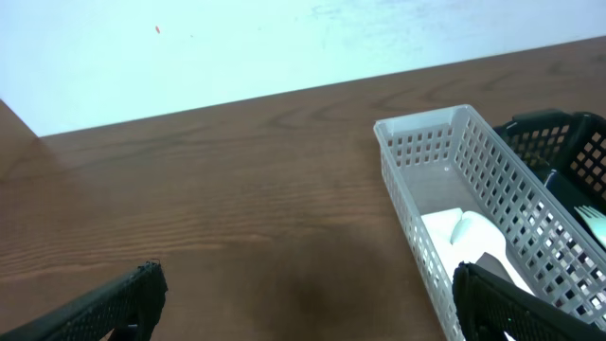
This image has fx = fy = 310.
Input: How far forward is the black basket at x=556, y=138, measured from the fingertips along where the gripper points?
A. 0.28m
B. 0.15m
Output: A
Input: Tell me whether the jaws would still fall short of the white fork at x=592, y=216 once pushed 0.13m along their axis.
A. No
B. Yes
Output: B
Input: Is the gripper more to the left than the black basket at x=556, y=138 is?
A. No
B. Yes
Output: B
Input: Is it a move to the right to line the TCP up with the white fork at x=592, y=216?
A. Yes
B. No
Output: A
